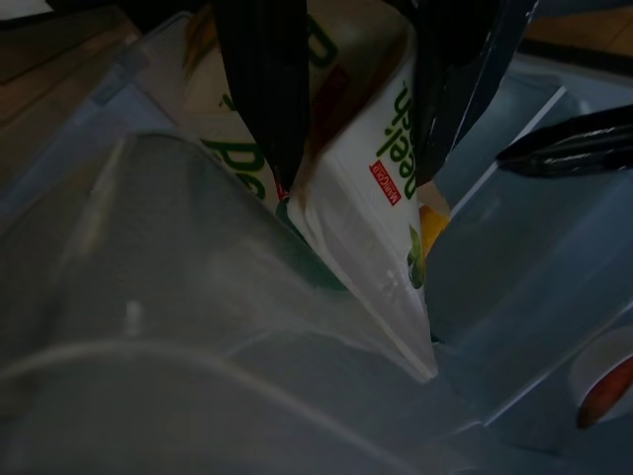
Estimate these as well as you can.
Seen from the camera, pixel <341, 225> lies at a depth of 90 mm.
Pixel <408, 184> and pixel <226, 134> sit about 50 mm from each other.
A string stretched from pixel <375, 33> to pixel <400, 131> would measure 21 mm.
Pixel <322, 69> and pixel <341, 225> are 35 mm apart.
The depth of pixel <400, 131> is 87 mm.
The z-distance from the camera to pixel <375, 33> is 84 mm.
From the viewpoint of this photo, pixel <322, 69> is 87 mm away.
